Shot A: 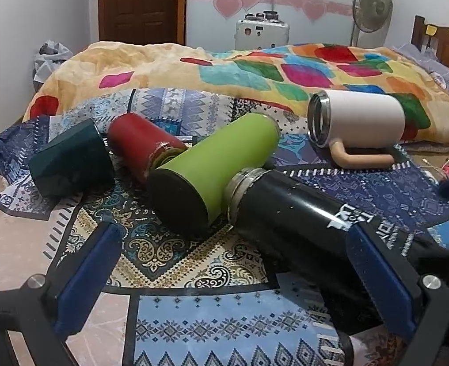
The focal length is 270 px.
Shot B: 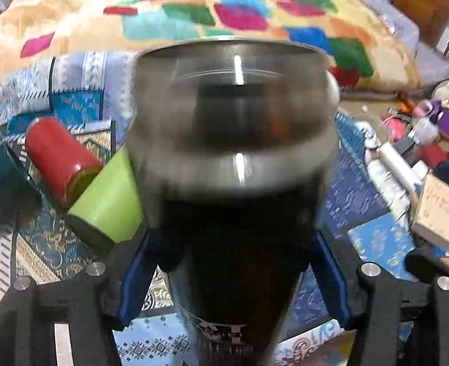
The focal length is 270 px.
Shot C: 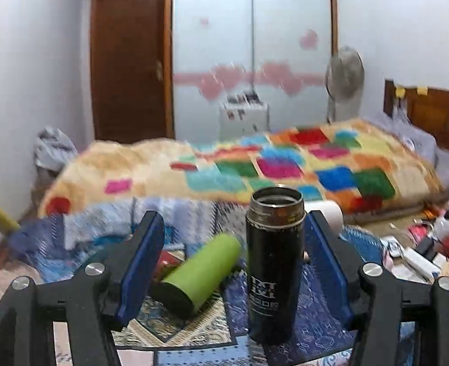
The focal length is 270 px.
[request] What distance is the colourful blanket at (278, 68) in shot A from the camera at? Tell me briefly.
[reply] Looks like 78.9 centimetres.
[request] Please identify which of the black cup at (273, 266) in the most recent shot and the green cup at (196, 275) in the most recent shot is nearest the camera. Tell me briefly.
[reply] Pretty sure it's the black cup.
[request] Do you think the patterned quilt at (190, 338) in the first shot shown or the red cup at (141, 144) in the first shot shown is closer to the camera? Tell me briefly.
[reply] The nearer one is the patterned quilt.
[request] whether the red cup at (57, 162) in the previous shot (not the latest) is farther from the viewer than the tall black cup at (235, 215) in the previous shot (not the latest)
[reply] Yes.
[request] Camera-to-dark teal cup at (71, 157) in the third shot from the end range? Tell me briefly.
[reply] It's 24.5 centimetres away.
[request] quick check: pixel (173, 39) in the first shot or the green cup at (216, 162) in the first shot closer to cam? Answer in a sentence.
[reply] The green cup at (216, 162) in the first shot is nearer.
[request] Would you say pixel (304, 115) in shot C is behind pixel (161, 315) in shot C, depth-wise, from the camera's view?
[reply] Yes.
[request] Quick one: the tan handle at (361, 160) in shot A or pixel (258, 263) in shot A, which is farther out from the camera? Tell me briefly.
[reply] The tan handle at (361, 160) in shot A is farther.
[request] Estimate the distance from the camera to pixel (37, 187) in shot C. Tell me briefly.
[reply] About 163.8 centimetres from the camera.
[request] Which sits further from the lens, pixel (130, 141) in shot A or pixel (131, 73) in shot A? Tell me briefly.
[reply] Pixel (131, 73) in shot A lies farther out.
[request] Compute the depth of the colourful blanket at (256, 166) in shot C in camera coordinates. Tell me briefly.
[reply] Estimated at 99.1 centimetres.
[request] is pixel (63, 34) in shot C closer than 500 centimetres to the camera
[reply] Yes.
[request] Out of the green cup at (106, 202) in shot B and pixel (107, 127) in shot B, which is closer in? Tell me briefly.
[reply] Should be the green cup at (106, 202) in shot B.
